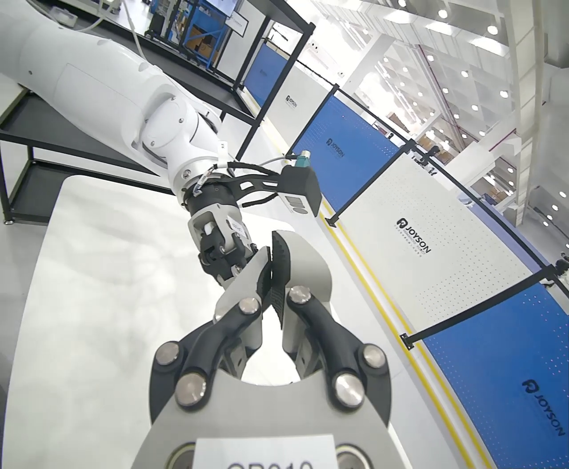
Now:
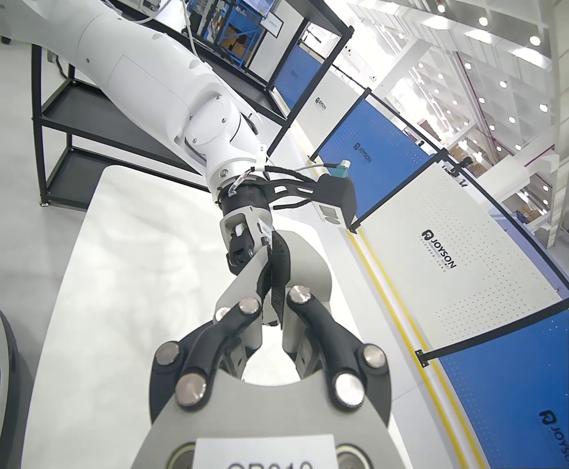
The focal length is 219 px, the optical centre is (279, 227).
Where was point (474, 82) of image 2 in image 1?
[437, 73]
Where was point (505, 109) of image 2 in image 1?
[468, 98]
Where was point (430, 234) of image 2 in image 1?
[404, 222]
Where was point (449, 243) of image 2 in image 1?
[422, 229]
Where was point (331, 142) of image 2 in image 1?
[305, 139]
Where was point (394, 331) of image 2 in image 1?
[379, 318]
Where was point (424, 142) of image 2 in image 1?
[393, 134]
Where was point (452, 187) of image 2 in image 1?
[422, 175]
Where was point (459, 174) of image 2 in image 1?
[428, 163]
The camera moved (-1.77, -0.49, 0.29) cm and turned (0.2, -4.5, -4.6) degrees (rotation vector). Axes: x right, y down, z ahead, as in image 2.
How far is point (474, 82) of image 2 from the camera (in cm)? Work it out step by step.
Match in image 1: (437, 73)
Lens distortion: too large to triangulate
Depth by eye ≈ 412.9 cm
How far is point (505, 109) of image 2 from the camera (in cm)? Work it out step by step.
Match in image 1: (468, 98)
Lens distortion: too large to triangulate
Depth by eye ≈ 407.2 cm
